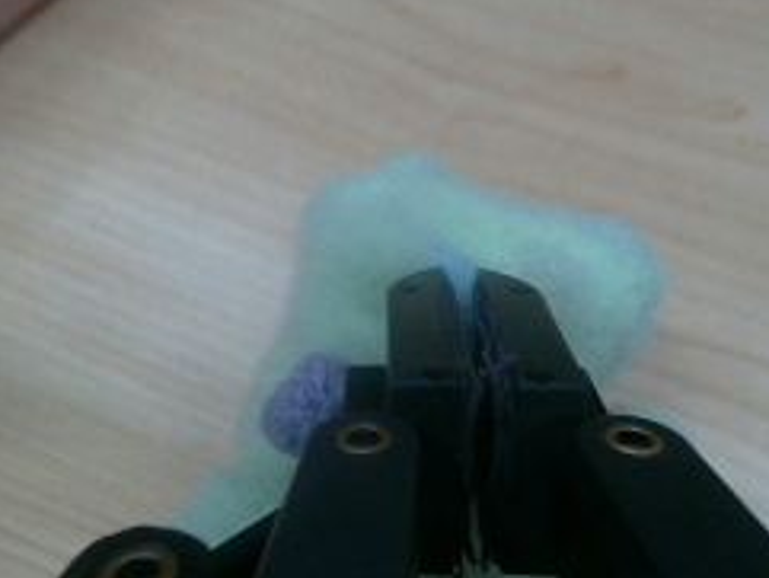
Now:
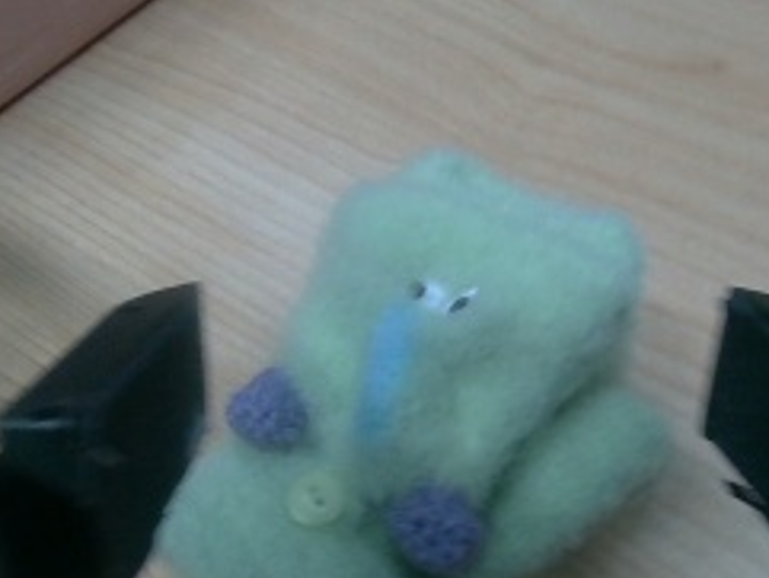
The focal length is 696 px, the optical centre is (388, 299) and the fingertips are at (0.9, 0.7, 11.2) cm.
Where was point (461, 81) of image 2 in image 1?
[372, 101]
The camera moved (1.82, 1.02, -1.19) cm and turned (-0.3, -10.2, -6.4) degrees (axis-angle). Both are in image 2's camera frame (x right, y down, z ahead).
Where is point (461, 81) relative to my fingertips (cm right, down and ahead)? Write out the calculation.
Match in image 1: (372, 101)
Lens distortion: small
Without the rotation = (372, 101) rotated by (0.3, 10.2, 6.4) degrees = (520, 101)
Parallax in x = 520 - 461 = 59 px
Pixels from centre = 520 - 388 = 132 px
Depth = (focal length × move right - pixels from centre × move ahead) / parallax = (696 × 1.82 - 132 × (-1.19)) / 59 = (1266.72 - (-157.08)) / 59 = 1423.8 / 59 = 24.1 cm
Right of the camera = (x - centre x) × depth / focal length = (461 - 388) × 24.1 / 696 = 2.5 cm
Down from the camera = (y - centre y) × depth / focal length = (81 - 299) × 24.1 / 696 = -7.5 cm
From the fingertips = (right, down, depth) - fingertips = (2.5, -7.5, 24.1) - (0.9, 0.7, 11.2) = (1.6, -8.2, 12.9) cm
Between the fingers? no
